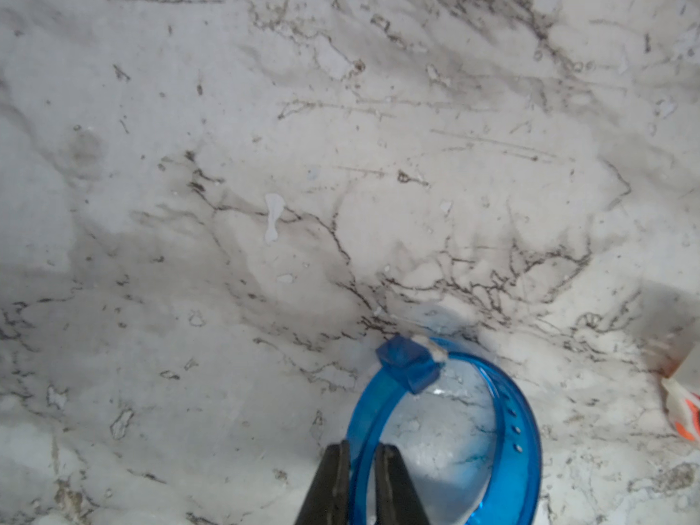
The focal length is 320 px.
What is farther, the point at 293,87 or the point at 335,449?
the point at 293,87

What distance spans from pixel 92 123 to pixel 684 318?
22.4cm

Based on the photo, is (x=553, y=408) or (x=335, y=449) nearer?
(x=335, y=449)

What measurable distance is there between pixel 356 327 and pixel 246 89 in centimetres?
8.6

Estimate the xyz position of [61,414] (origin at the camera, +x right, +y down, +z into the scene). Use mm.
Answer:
(-101, 50, 113)

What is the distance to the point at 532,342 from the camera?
0.383 ft

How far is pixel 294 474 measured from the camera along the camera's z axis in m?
0.115

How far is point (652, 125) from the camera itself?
0.387ft

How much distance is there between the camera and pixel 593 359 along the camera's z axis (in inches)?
4.62

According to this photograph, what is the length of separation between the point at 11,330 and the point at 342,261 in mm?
115

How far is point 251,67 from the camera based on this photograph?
11.5 centimetres

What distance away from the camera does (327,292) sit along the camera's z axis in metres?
0.115

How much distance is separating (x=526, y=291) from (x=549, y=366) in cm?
2.8

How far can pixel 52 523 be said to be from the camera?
0.370 feet

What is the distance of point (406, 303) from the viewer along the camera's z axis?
11.6 cm

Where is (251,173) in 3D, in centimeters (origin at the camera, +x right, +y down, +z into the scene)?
(-3.4, -2.9, 11.5)

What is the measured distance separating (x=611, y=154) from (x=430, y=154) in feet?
0.221

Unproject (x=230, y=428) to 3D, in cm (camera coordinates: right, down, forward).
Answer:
(-4.2, 5.6, 11.4)

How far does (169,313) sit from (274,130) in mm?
70

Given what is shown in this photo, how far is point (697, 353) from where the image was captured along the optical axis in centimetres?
10.4
